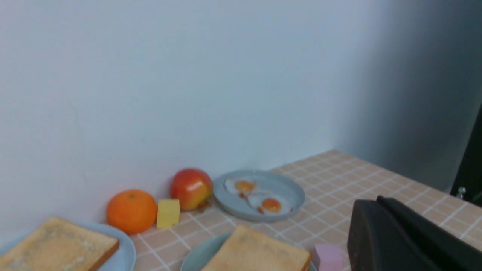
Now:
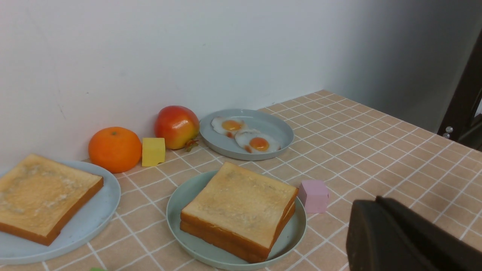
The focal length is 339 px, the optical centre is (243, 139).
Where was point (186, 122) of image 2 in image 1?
[201, 184]
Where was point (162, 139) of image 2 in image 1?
[177, 200]
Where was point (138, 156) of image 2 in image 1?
[153, 218]
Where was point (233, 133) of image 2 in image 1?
[246, 194]
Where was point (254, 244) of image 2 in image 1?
out of view
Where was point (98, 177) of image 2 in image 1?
[114, 239]
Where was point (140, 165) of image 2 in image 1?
[154, 227]
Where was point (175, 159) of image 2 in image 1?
[188, 220]
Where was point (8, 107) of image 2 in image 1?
[35, 172]
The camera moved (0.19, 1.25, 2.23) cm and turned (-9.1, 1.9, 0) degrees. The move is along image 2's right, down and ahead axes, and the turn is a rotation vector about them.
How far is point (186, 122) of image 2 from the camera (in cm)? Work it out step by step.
In image 1: (201, 184)
Lens distortion: small
Corrected for the turn = (201, 184) rotated by (9.1, -1.9, 0) degrees = (190, 130)
Disparity in y = 130 - 122 = 8 px, too small to triangulate
Depth by eye: about 57.5 cm
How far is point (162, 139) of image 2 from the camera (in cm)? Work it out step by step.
In image 1: (177, 200)
Lens distortion: small
Corrected for the turn = (177, 200) rotated by (9.1, -1.9, 0) degrees = (166, 146)
Disparity in y = 146 - 139 = 7 px, too small to triangulate
Depth by eye: about 56.5 cm
